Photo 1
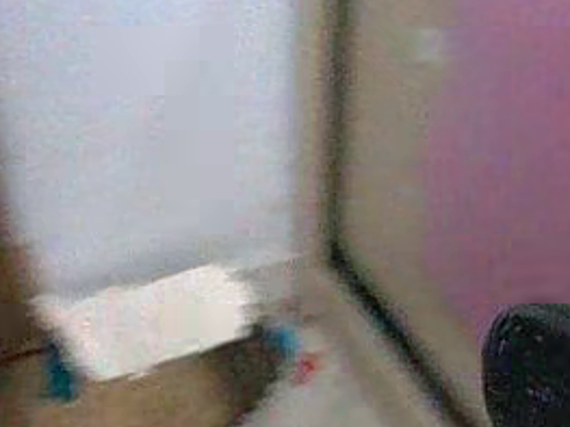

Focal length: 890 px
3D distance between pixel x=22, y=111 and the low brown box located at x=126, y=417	14.6 inches
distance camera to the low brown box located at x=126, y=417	39.8 inches
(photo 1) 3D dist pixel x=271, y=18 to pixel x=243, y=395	17.8 inches
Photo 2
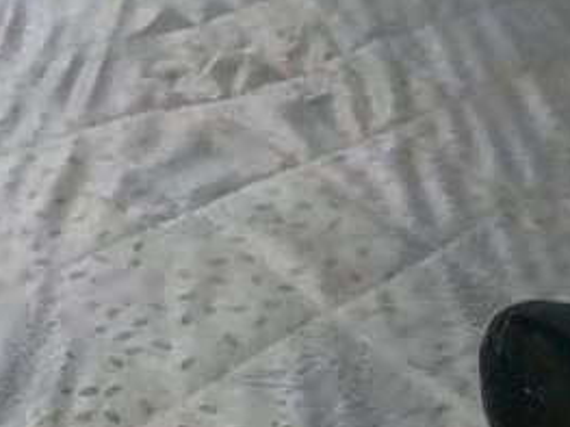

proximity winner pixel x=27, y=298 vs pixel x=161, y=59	pixel x=27, y=298
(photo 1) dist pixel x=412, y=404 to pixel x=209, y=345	9.7 inches
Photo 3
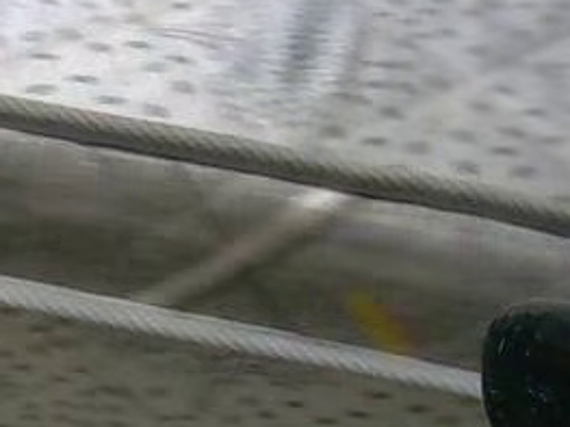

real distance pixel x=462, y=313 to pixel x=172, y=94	5.4 inches
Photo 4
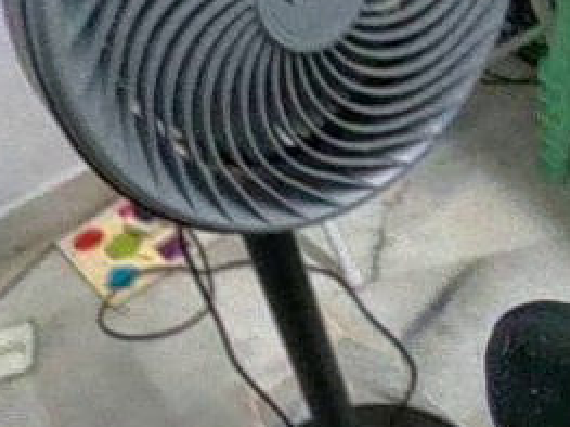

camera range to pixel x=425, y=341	41.6 inches
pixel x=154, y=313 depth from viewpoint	45.9 inches
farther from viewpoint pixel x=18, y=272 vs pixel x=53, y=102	pixel x=18, y=272
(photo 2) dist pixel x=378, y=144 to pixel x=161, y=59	6.4 inches
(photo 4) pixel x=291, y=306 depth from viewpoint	26.3 inches
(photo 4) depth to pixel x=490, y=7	18.9 inches
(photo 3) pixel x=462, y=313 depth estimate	13.2 inches
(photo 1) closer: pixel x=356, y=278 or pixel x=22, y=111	pixel x=22, y=111
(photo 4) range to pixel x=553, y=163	47.1 inches
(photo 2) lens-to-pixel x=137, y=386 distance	14.5 inches
